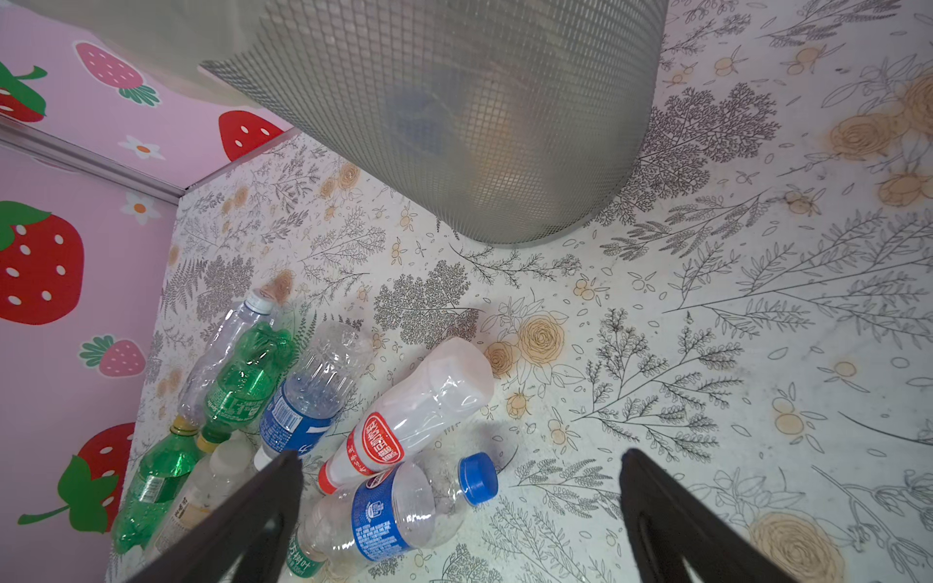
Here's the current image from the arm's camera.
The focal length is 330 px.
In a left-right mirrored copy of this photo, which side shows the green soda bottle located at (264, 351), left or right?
right
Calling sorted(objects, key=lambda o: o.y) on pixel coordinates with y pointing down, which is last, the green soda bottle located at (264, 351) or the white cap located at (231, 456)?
the white cap
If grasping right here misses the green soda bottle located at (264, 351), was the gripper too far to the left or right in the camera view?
right
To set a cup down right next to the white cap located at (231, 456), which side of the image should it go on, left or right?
left
